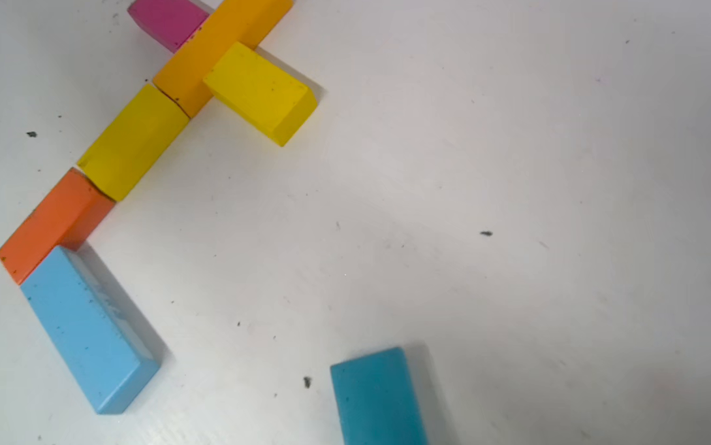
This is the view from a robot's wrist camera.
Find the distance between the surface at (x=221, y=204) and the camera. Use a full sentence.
The depth of the surface at (x=221, y=204) is 22.6 cm.
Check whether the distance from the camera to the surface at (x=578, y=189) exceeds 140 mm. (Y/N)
Y
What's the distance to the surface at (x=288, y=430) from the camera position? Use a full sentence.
The camera is separated from the surface at (x=288, y=430) by 17.8 cm.
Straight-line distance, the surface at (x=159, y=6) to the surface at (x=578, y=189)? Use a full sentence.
The surface at (x=159, y=6) and the surface at (x=578, y=189) are 26.2 cm apart.
